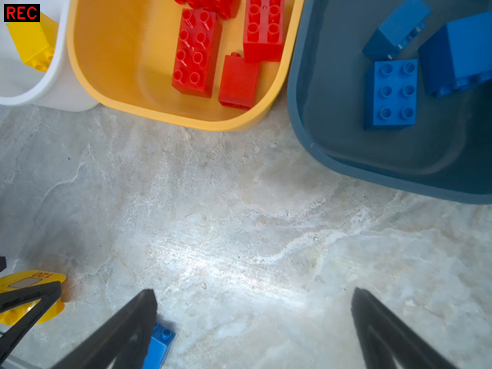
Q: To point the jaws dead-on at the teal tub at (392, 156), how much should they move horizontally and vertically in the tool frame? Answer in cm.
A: right by 12.3; up by 2.2
